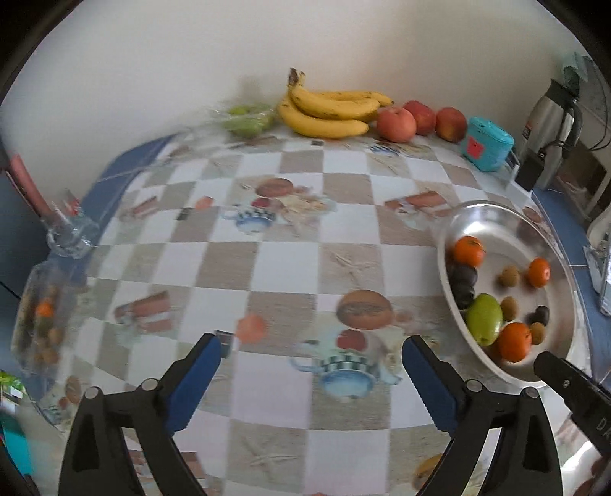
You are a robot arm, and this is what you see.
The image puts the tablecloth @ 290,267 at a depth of 0.238 m.
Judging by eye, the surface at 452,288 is 0.190 m from the camera.
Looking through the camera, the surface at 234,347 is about 0.196 m away.
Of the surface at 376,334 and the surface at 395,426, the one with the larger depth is the surface at 376,334.
